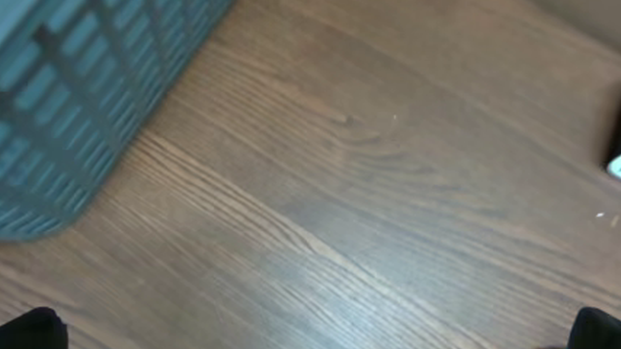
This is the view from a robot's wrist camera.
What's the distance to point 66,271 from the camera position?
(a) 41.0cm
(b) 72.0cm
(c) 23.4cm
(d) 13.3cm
a

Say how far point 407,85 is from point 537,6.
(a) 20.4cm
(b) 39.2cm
a

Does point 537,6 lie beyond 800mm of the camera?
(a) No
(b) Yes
a

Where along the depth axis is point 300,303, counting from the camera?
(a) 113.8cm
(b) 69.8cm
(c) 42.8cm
c

